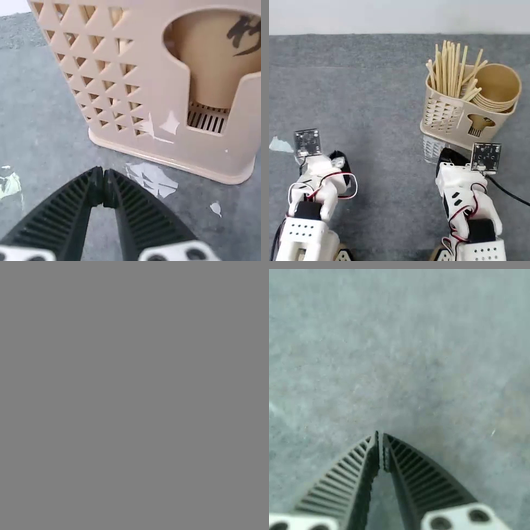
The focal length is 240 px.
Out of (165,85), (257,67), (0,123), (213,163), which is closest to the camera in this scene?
(257,67)

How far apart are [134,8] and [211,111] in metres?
0.08

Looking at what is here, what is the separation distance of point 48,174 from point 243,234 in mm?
159

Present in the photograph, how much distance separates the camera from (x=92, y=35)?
126 millimetres

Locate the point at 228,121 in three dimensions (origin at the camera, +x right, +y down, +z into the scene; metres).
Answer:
(0.054, -0.005, 0.137)

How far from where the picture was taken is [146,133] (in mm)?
182

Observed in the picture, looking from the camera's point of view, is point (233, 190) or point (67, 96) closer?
point (233, 190)

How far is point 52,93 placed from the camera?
0.904 feet

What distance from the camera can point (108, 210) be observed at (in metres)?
0.19

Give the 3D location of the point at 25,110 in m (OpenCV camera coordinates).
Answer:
(-0.115, -0.022, 0.266)

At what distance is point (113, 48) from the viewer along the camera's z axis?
127mm

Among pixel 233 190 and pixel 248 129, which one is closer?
pixel 248 129

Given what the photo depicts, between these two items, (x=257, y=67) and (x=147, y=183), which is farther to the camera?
(x=147, y=183)

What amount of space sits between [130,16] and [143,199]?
7.9 cm

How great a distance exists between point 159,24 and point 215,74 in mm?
38

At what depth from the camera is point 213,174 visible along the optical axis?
18.9 cm

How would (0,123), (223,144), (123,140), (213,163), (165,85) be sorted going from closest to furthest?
(165,85)
(223,144)
(213,163)
(123,140)
(0,123)

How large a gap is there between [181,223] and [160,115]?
8.1 cm

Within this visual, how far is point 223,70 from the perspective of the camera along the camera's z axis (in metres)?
0.12

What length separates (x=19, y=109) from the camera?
268 millimetres

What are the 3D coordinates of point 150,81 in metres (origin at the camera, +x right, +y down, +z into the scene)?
(0.011, -0.027, 0.136)

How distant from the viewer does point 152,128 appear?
0.17 meters

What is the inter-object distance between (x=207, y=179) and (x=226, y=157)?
0.03m
